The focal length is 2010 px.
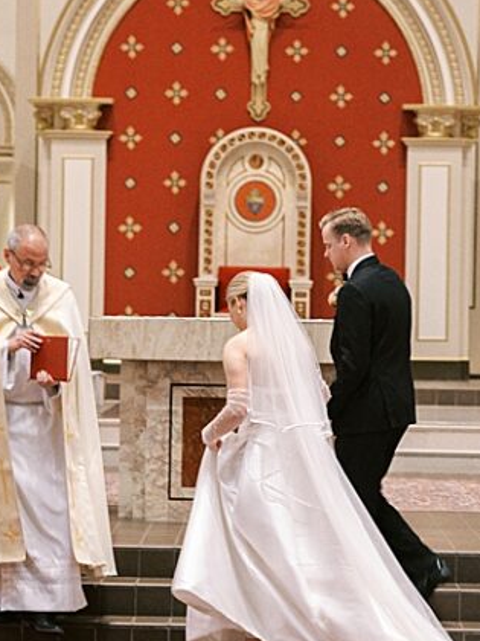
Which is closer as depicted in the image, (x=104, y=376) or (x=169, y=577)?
(x=169, y=577)

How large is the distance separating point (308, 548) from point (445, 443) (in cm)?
639

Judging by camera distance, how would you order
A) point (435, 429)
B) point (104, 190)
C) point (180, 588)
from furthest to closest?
point (104, 190)
point (435, 429)
point (180, 588)

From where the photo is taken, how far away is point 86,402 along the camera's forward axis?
8266mm

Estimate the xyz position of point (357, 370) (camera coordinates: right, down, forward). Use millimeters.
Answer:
(464, 196, 7927)

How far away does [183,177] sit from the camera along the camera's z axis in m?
18.2

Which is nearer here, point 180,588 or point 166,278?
point 180,588

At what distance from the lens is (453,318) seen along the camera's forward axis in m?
18.0

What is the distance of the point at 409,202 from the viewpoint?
18.1m

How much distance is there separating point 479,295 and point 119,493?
9029 mm

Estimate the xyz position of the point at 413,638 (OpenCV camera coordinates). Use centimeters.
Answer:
(65, 119, 747)

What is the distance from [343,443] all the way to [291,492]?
1.46 feet

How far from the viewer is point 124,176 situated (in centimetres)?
1812

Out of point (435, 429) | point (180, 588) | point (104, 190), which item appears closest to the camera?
point (180, 588)

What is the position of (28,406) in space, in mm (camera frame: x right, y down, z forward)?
(-869, 354, 8235)

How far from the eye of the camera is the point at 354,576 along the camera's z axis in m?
7.59

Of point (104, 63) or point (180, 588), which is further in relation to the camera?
point (104, 63)

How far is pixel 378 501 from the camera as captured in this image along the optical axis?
810 cm

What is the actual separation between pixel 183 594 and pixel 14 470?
0.97 metres

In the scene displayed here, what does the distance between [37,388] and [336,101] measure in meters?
10.4

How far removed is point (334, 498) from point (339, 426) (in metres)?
0.47

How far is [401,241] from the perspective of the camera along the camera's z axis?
18126 millimetres

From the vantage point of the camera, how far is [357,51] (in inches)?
714
